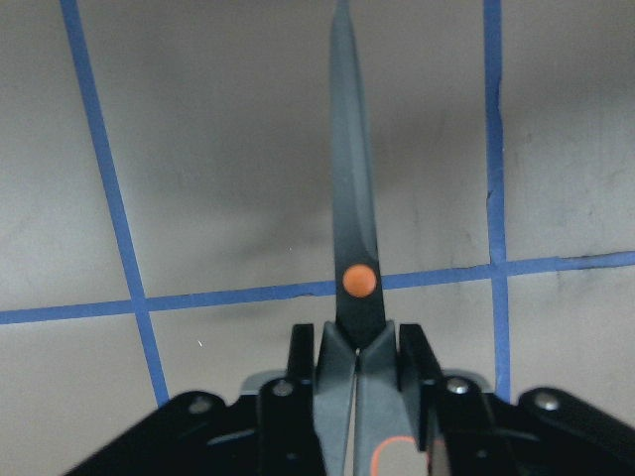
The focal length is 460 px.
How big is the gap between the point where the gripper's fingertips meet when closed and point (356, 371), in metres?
0.01

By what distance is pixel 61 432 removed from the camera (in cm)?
34.5

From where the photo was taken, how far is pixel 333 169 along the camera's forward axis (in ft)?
0.46

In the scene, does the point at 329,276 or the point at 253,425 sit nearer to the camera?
the point at 253,425

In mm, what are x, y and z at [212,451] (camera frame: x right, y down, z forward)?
(-24, 46, 100)

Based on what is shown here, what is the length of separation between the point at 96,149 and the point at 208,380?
0.17 m

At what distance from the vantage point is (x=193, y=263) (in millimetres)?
305

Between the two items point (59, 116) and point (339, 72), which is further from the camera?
point (59, 116)

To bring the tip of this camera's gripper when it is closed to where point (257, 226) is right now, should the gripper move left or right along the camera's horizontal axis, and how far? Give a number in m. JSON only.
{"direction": "left", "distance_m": 0.055}

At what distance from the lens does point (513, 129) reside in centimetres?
27.5

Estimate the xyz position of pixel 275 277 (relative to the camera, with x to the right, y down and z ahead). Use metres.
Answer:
(-0.033, 0.027, 0.305)

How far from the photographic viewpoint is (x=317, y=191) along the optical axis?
28.9 cm

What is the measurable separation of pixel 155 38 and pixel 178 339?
0.635 feet

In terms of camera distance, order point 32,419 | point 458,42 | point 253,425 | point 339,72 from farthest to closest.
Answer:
point 32,419 → point 458,42 → point 339,72 → point 253,425

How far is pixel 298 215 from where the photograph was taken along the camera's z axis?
294 millimetres

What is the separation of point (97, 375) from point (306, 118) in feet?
0.77

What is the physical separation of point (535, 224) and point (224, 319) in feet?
0.69

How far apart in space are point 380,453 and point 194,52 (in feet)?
0.76

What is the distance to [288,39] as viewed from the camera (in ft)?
0.87

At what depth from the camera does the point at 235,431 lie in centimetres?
10.3

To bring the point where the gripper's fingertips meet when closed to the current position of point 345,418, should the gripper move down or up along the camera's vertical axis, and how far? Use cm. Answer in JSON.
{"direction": "down", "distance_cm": 2.1}

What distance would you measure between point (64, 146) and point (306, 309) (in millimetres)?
183

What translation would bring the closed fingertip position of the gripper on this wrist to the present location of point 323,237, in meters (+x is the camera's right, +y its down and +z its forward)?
(-0.013, -0.038, 0.138)

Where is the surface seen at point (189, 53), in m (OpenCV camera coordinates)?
(-0.080, -0.107, 0.270)

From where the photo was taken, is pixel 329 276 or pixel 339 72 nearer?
pixel 339 72

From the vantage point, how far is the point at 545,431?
0.10m

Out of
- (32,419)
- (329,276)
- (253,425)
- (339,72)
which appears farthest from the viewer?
(32,419)
